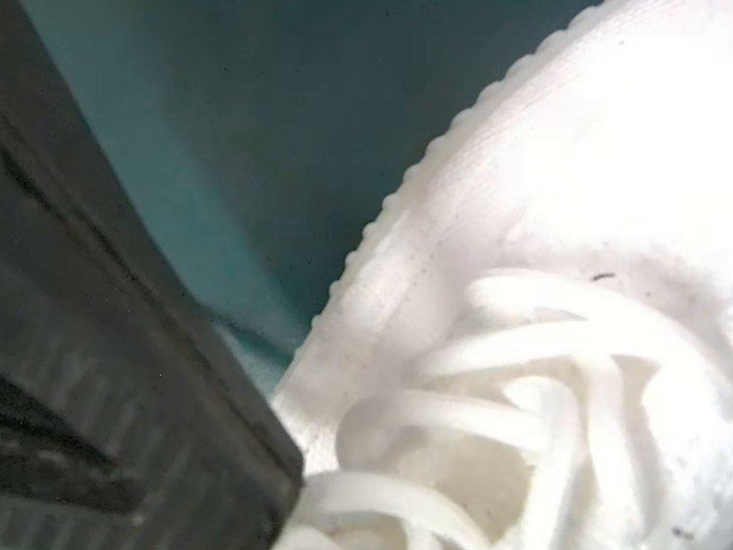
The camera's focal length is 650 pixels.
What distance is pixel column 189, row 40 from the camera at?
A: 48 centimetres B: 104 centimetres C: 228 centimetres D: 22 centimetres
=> D
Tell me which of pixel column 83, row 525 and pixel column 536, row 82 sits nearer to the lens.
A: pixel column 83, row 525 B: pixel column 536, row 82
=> A
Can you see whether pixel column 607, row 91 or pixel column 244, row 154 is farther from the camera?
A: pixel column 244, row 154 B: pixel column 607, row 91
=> A
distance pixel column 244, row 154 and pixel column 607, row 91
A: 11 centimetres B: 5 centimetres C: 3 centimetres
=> A
